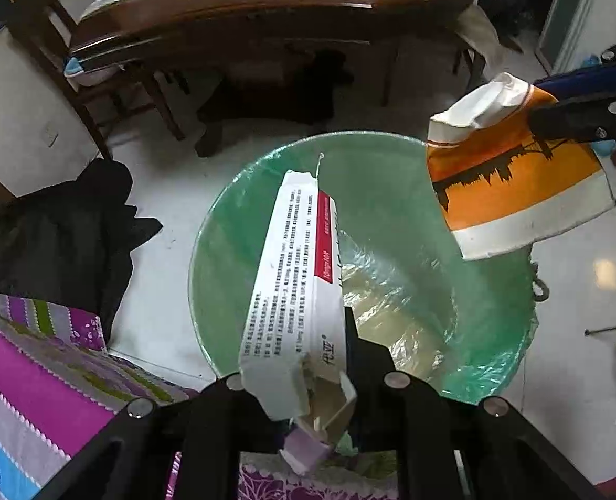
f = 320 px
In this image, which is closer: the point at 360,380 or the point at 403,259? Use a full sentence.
Between the point at 403,259 and the point at 360,380, the nearer to the camera turns out to be the point at 360,380.
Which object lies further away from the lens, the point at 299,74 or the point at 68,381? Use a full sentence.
Between the point at 68,381 and the point at 299,74, the one that lies farther from the camera is the point at 299,74.
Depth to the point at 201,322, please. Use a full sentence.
From the viewpoint of this photo, the point at 201,322 is 204 millimetres away.
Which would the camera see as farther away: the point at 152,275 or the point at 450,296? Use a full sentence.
When the point at 152,275 and the point at 450,296 are compared by camera distance, the farther is the point at 152,275.
